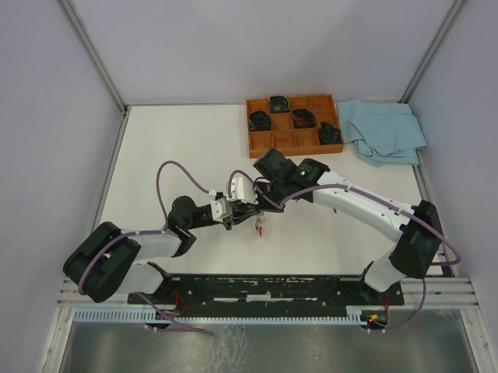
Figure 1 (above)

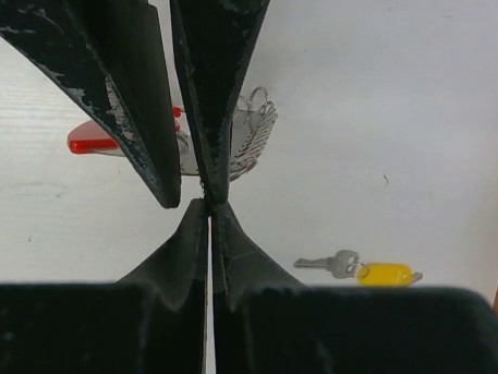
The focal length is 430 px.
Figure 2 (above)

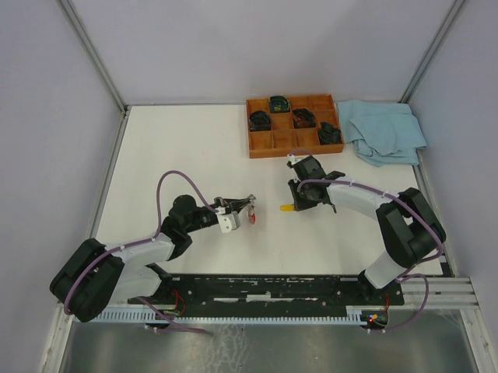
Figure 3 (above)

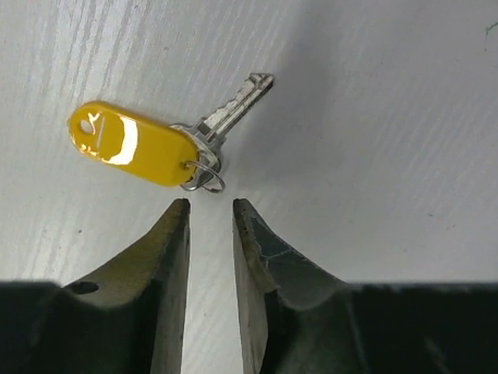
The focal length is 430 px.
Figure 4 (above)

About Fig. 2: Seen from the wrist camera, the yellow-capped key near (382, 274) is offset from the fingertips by 13.9 cm right.
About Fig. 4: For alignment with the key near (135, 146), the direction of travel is left.
